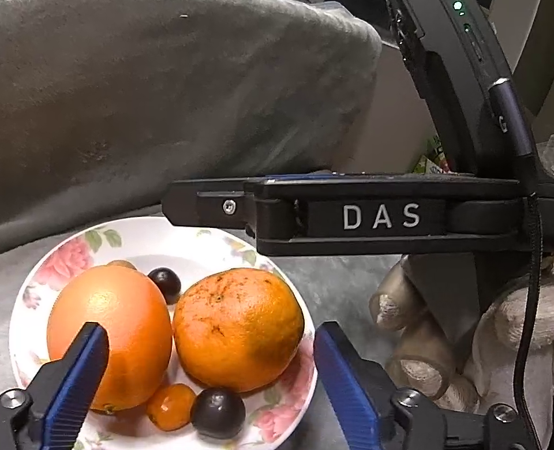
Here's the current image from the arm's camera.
Operator: Are the camera and the surface at (23,105) separated by more than 34 cm?
Robot: No
Operator: Farther one, the surface at (7,97) or the surface at (12,277)?
Robot: The surface at (12,277) sits farther back.
Operator: What's the distance from my viewpoint to the surface at (150,273)? Use centimetres.
Robot: 21.9 cm or so.
Operator: Where along the depth axis is the surface at (11,421), counting from the camera? Use centimetres.
Robot: 5.2 cm, roughly.
Operator: How much more distant from the viewpoint is the surface at (27,228) than the surface at (449,379)? Use centimetres.
Robot: Roughly 9.4 cm farther from the camera.
Operator: I need the actual distance from the surface at (449,379) to the surface at (150,273), not the on-screen one. Use centimetres.
Robot: About 18.4 cm.
